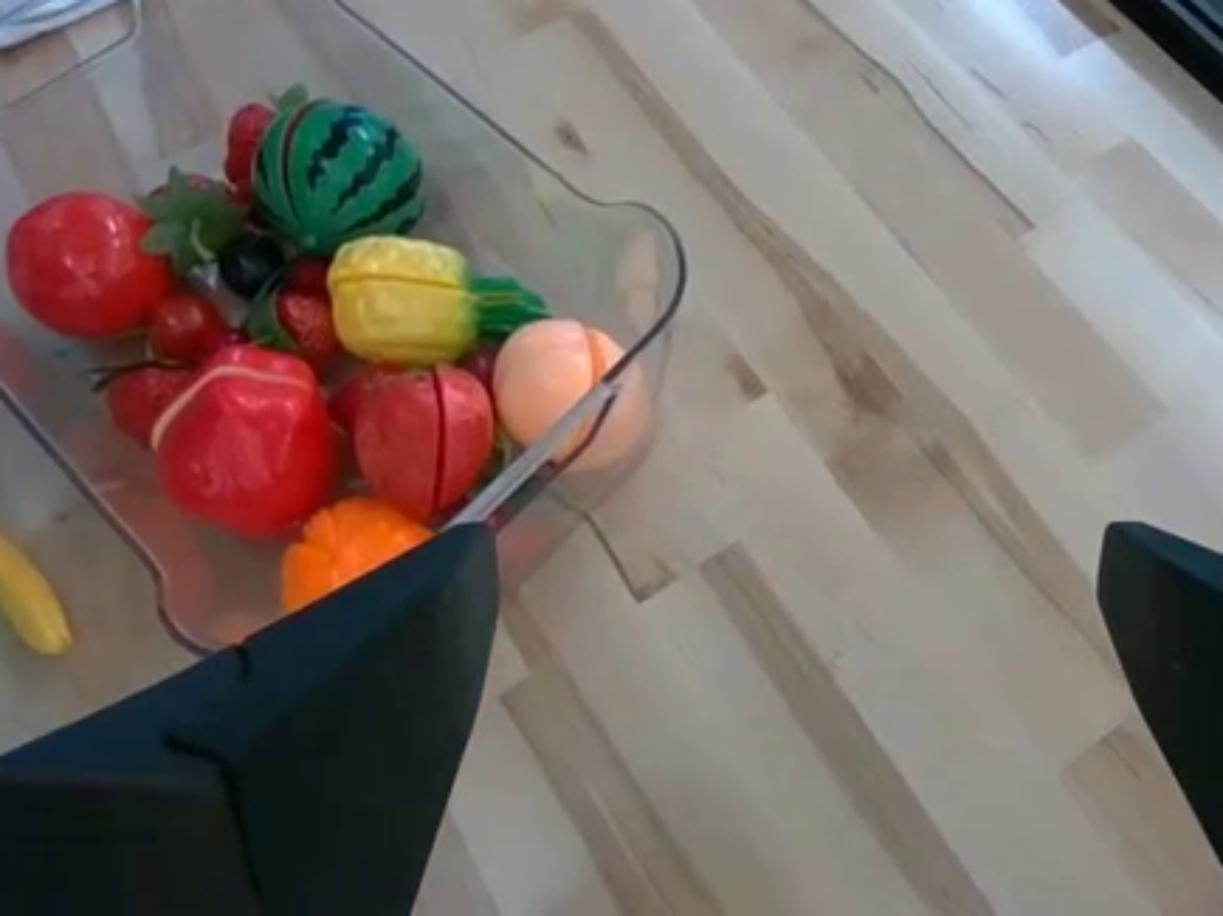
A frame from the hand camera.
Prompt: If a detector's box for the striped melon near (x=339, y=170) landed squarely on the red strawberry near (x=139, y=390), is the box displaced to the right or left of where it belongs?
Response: Left.

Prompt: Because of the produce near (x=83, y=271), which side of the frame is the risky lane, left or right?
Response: Left.

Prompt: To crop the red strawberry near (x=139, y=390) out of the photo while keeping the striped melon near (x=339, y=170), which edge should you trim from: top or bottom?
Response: Bottom.

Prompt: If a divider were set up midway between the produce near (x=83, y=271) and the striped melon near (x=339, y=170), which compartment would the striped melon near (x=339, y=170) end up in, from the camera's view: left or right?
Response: Right.

